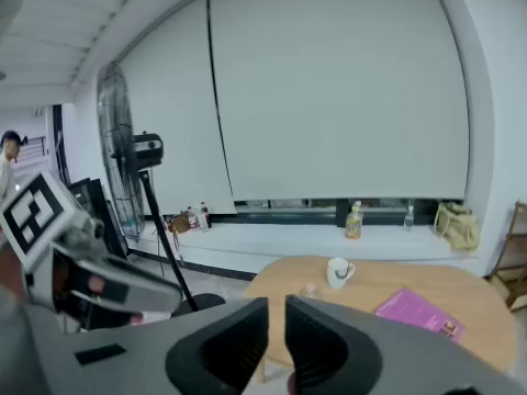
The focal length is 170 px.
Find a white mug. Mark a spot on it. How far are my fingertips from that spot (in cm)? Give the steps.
Where the fingertips would meet: at (265, 294), depth ≈ 10.7 cm
White mug: at (338, 272), depth ≈ 52.1 cm
Forward = object depth − fingertip depth = 52.1 − 10.7 = 41.4 cm
Right of the fingertips ≈ 21.7 cm
Down from the fingertips ≈ 13.5 cm
Total distance = √(forward² + right² + down²) = √(41.4² + 21.7² + 13.5²) = 48.7 cm
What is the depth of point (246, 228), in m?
1.353
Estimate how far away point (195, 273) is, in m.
1.467
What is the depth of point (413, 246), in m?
0.824
